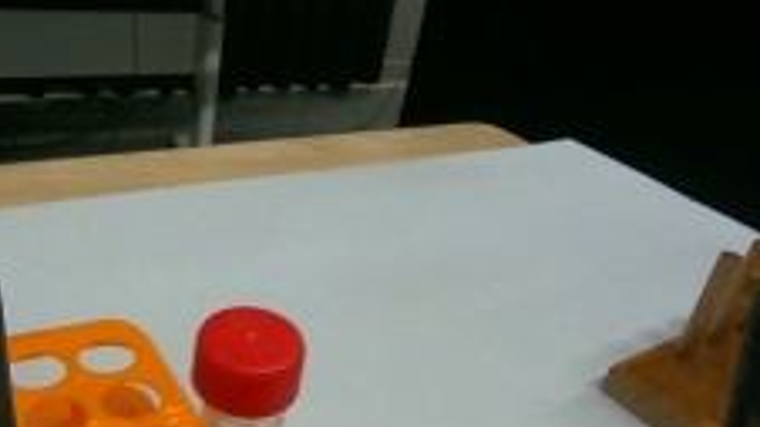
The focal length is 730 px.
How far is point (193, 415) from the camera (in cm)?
22.2
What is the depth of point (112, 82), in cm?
225.1
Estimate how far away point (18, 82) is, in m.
2.10
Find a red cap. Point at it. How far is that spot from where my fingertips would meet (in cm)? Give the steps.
Where the fingertips would meet: at (361, 332), depth ≈ 11.4 cm
Red cap: at (247, 368), depth ≈ 13.2 cm
Ahead = object depth − fingertip depth = 13.2 − 11.4 = 1.8 cm
Right of the fingertips ≈ -1.9 cm
Down from the fingertips ≈ 0.8 cm
Total distance = √(ahead² + right² + down²) = √(1.8² + (-1.9)² + 0.8²) = 2.7 cm
